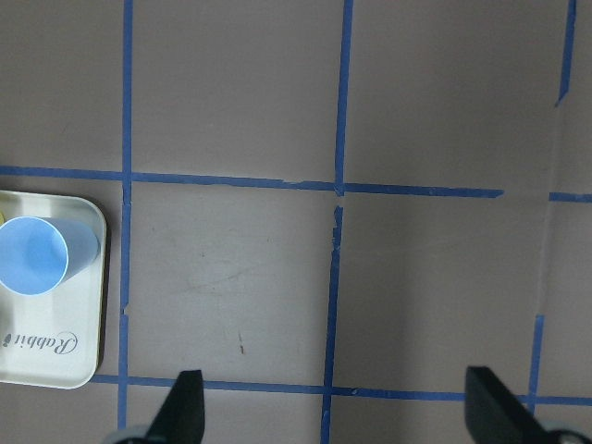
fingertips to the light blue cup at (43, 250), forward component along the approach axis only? 31.3 centimeters
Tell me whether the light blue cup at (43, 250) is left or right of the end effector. left
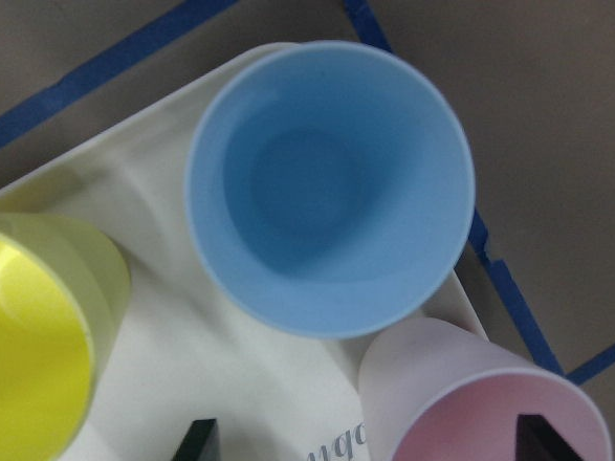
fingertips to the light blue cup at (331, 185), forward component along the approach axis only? 4.8 centimeters
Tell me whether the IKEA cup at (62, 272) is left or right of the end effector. left
